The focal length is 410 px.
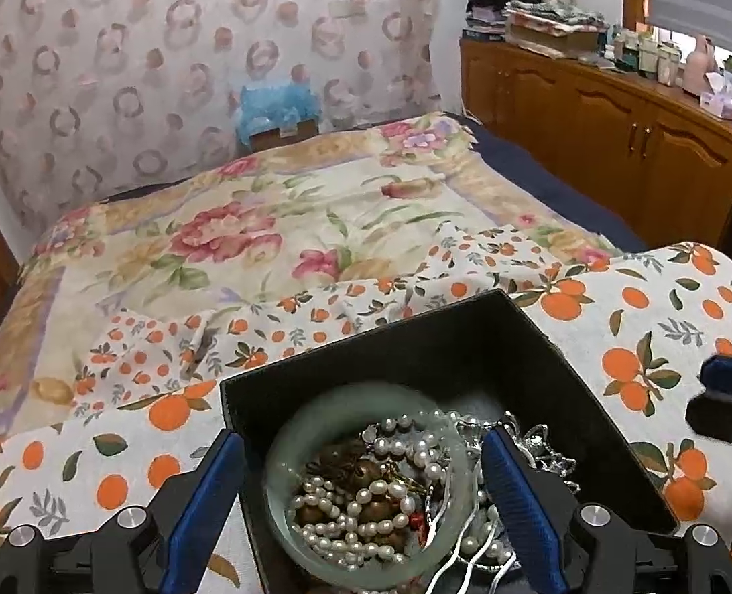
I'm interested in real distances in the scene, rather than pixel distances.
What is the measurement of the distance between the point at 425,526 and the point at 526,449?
0.169 feet

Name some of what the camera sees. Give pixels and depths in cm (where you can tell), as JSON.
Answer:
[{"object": "pale green jade bangle", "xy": [291, 449]}, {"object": "black open box", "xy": [419, 342], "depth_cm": 17.4}, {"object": "silver chain", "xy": [546, 449]}]

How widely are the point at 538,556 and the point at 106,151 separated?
6.778ft

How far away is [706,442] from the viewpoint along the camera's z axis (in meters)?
0.159

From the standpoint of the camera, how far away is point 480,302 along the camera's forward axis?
175mm

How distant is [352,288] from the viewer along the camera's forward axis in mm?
682

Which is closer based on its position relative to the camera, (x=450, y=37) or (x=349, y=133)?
(x=349, y=133)

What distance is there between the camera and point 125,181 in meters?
1.673

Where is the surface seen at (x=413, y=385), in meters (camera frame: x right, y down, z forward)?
(0.022, 0.040, 0.185)

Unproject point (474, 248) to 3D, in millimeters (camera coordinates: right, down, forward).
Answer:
(173, -80, 643)

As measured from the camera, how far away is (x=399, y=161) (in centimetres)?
112.2

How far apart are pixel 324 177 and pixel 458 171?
358 mm

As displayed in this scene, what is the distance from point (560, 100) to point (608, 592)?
175.1 centimetres

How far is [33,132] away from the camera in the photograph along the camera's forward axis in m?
1.321

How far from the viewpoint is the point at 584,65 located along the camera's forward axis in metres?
1.208

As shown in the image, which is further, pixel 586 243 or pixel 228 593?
pixel 586 243

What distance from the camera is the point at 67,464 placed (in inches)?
7.19

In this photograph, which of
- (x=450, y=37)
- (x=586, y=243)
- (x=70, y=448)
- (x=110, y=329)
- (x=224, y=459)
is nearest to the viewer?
(x=224, y=459)
